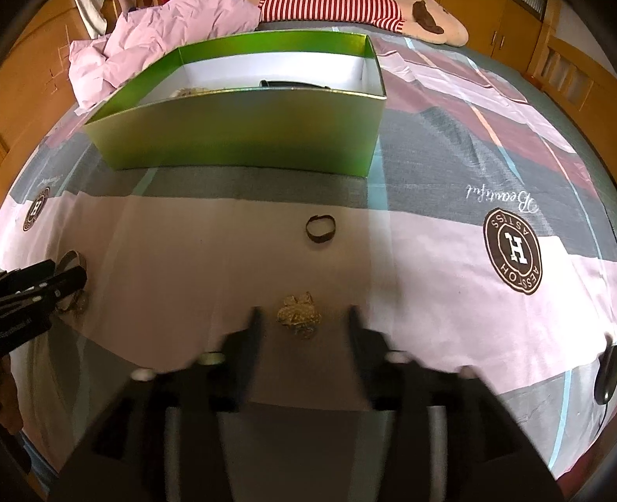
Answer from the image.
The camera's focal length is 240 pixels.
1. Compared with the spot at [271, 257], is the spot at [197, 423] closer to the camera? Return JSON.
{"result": true}
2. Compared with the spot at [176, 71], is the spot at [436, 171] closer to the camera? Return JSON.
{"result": true}
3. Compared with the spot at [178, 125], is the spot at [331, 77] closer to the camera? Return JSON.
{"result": false}
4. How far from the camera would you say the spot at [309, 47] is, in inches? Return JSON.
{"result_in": 9.1}
